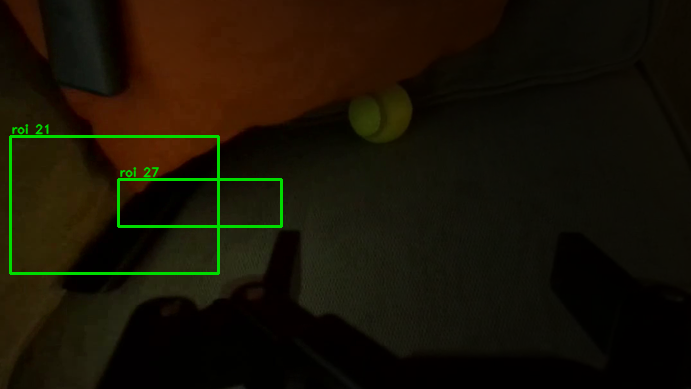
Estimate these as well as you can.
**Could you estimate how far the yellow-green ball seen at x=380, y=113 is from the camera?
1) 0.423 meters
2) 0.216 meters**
1

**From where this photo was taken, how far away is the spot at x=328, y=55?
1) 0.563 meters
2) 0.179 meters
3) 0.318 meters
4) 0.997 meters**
3

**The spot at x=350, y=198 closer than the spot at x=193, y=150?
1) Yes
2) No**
2

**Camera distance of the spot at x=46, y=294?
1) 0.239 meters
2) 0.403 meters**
2

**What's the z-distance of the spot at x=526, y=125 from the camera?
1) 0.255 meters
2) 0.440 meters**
2

